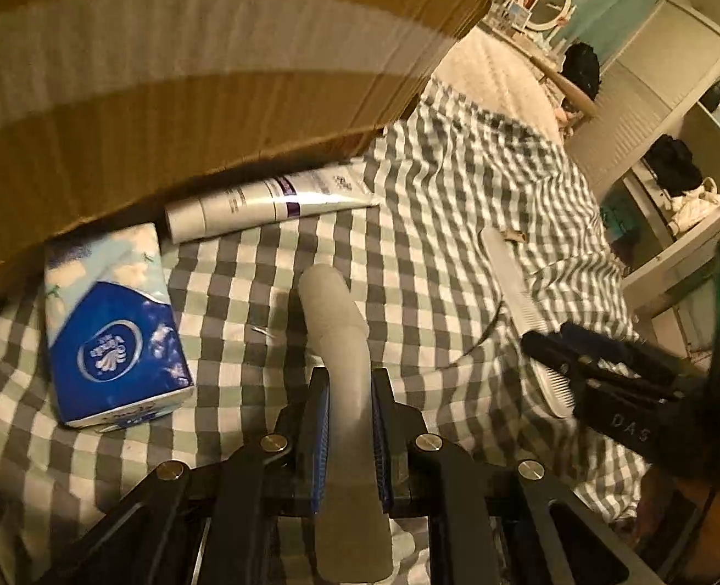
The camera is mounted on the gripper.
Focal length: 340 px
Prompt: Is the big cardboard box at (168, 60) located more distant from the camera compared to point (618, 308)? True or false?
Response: False.

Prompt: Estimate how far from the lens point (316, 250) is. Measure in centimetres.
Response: 16.7 cm.

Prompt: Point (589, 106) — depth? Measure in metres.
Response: 1.187 m.

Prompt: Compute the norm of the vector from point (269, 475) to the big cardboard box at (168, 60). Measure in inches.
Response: 4.2 in.

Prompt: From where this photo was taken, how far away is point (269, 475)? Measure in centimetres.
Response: 6.7 cm.

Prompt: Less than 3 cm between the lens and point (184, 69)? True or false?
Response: False.

